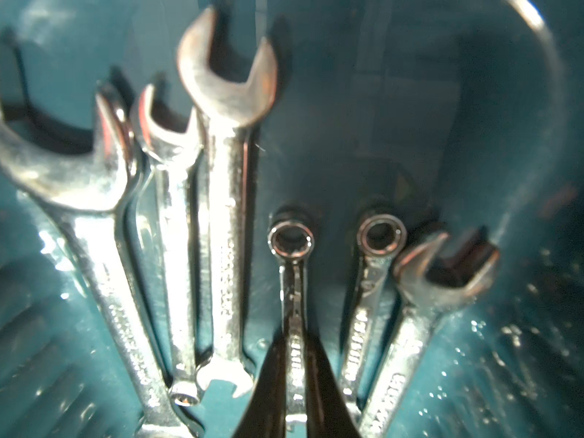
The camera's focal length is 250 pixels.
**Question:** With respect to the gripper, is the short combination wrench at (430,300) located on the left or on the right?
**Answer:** right

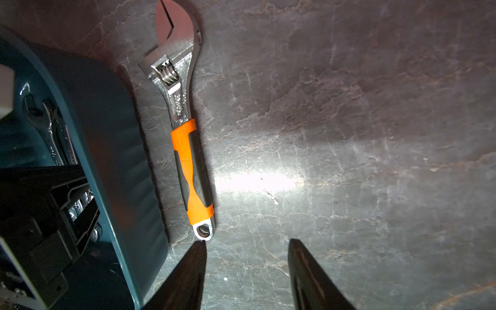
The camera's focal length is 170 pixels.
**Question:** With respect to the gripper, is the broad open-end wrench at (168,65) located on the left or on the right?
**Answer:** left

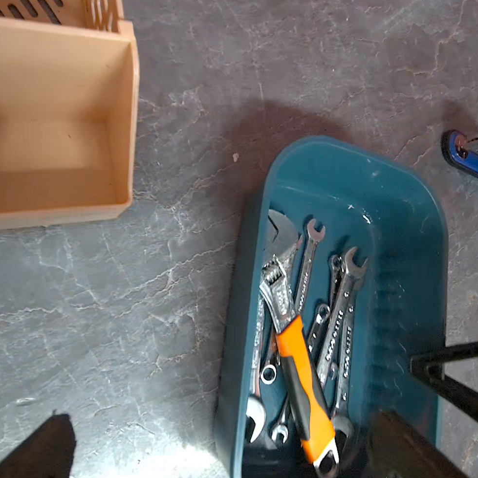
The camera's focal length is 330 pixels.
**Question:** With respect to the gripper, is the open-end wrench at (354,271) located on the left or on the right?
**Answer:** right

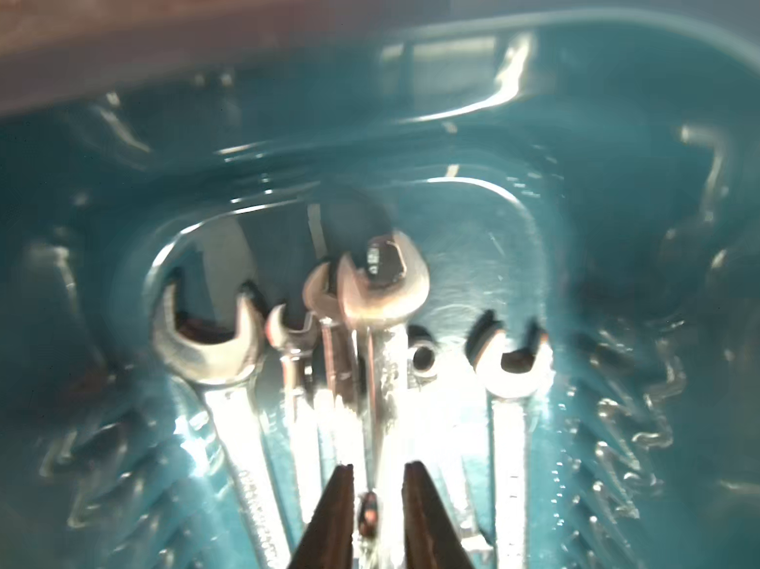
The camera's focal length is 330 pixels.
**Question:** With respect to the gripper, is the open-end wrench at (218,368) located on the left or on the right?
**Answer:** left

